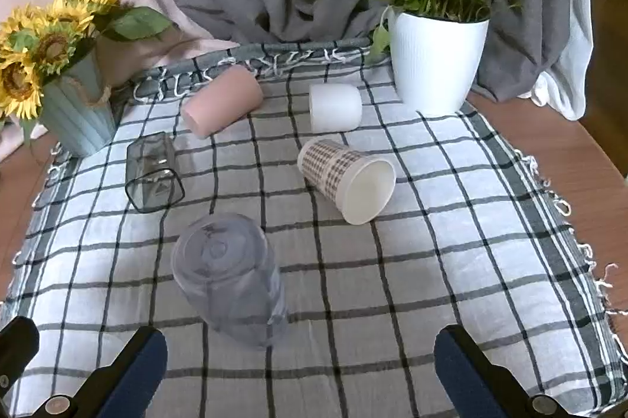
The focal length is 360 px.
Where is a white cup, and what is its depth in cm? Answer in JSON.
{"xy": [335, 108], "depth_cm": 43.5}
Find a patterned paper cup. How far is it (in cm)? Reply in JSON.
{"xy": [345, 180], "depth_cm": 34.0}
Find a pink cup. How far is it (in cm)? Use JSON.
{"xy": [223, 106], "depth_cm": 47.9}
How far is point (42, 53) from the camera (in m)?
0.33
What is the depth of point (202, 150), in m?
0.49
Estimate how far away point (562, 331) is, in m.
0.27
